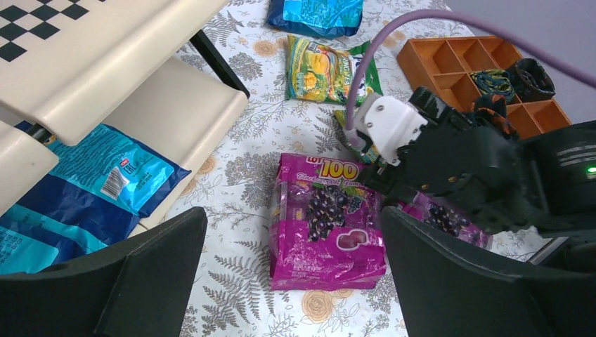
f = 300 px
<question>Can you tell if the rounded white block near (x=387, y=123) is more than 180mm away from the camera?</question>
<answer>Yes.</answer>
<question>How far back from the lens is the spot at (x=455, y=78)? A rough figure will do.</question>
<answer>It's roughly 568mm from the lens.</answer>
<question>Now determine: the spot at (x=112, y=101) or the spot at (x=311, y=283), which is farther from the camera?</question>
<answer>It would be the spot at (x=311, y=283).</answer>
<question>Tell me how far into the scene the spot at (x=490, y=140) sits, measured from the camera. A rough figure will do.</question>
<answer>Maybe 224mm.</answer>
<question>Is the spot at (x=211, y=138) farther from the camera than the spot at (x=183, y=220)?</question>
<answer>Yes.</answer>
